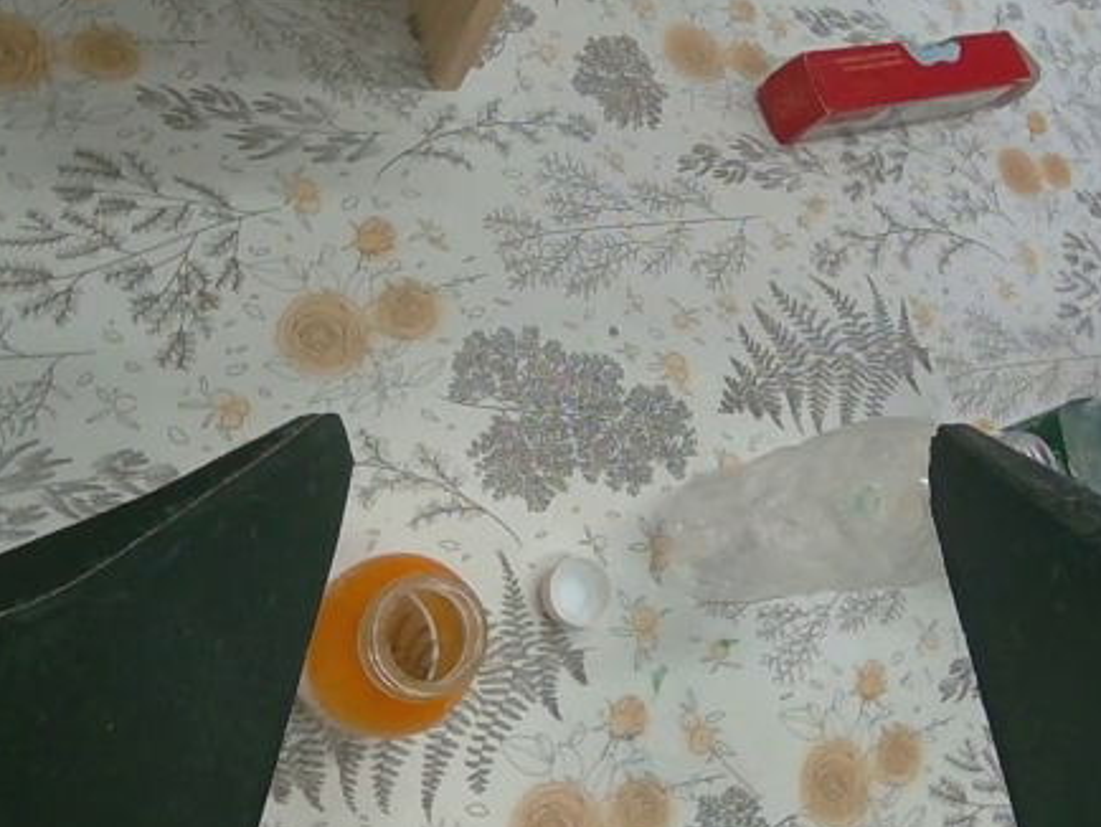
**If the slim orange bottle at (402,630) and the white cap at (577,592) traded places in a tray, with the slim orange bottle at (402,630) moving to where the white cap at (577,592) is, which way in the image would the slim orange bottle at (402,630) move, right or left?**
right

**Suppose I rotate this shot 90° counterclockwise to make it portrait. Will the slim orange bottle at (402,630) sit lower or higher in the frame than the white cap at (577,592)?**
lower

